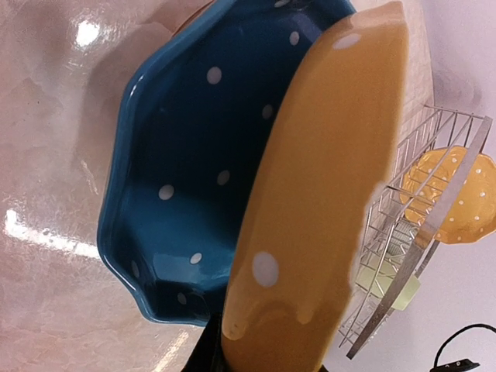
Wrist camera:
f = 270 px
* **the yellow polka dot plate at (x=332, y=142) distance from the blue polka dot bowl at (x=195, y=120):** 0.066 metres.
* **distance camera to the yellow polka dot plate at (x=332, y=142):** 0.055 metres.
